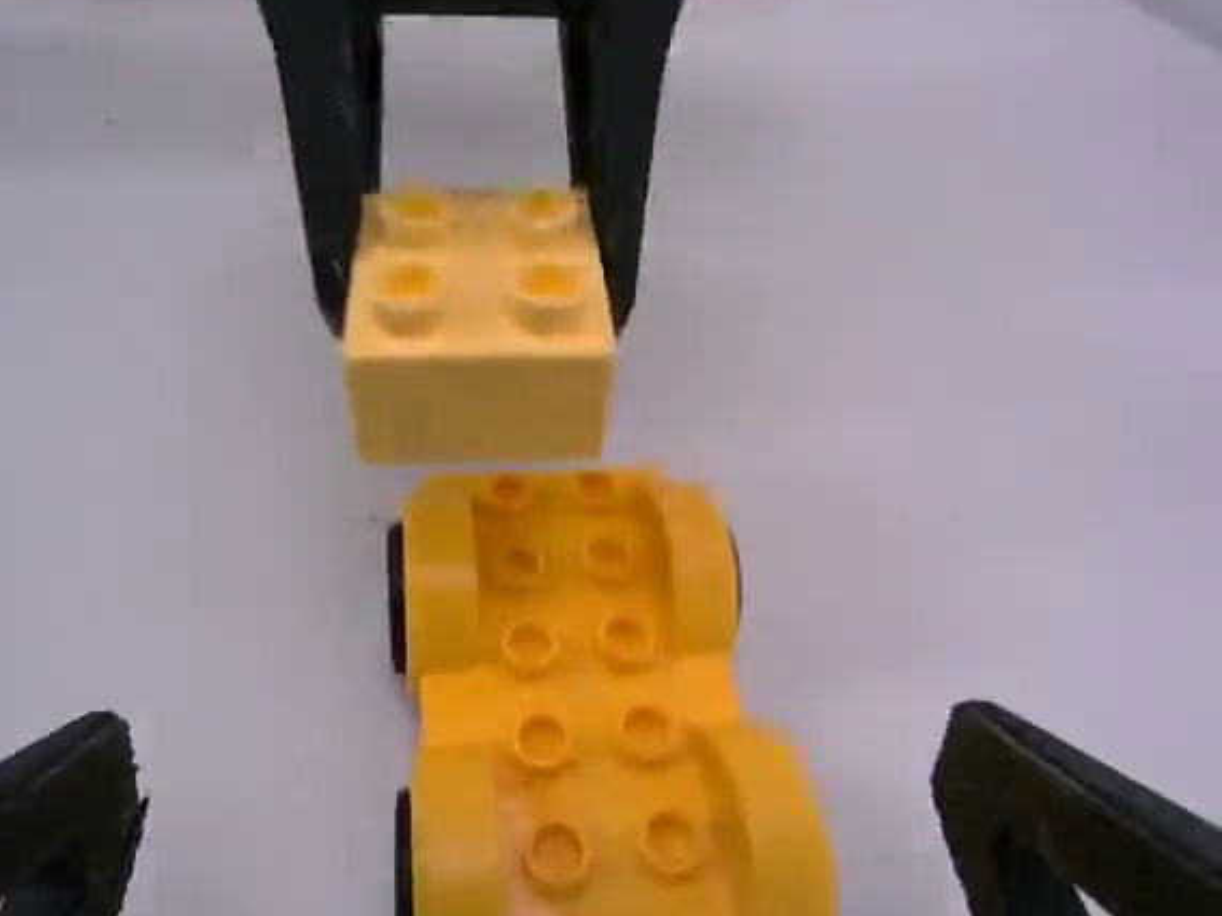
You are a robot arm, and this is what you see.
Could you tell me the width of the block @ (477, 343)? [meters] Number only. 0.032
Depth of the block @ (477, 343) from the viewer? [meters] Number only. 0.100
